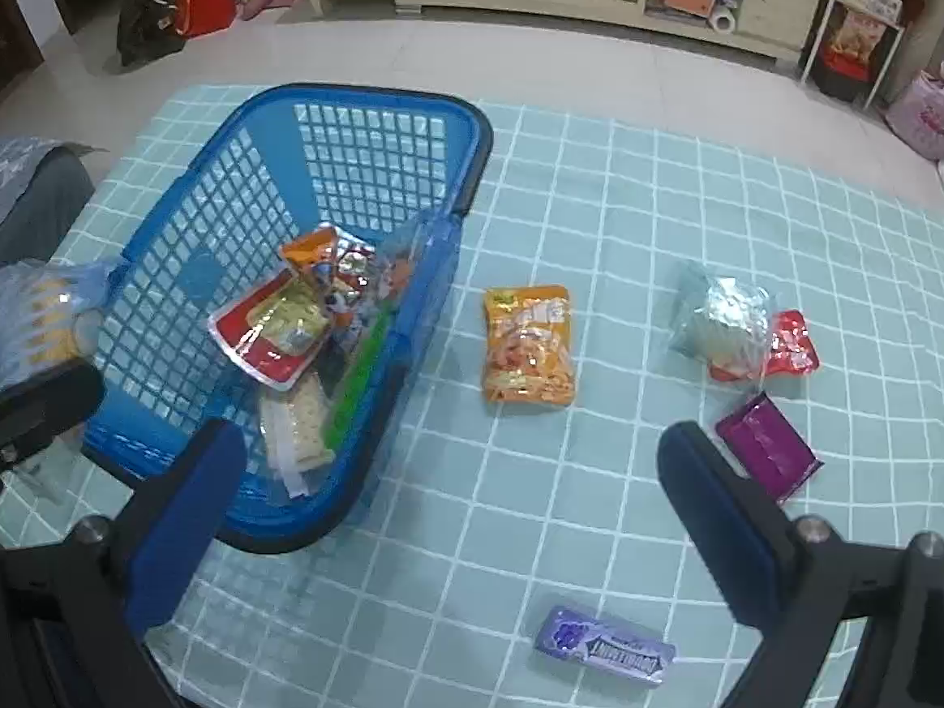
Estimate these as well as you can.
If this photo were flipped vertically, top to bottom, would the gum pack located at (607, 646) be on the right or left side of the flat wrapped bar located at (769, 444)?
left
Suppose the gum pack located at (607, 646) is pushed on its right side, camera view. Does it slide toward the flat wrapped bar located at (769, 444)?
no
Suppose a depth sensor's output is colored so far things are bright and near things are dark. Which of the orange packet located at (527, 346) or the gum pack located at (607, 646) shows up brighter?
the orange packet
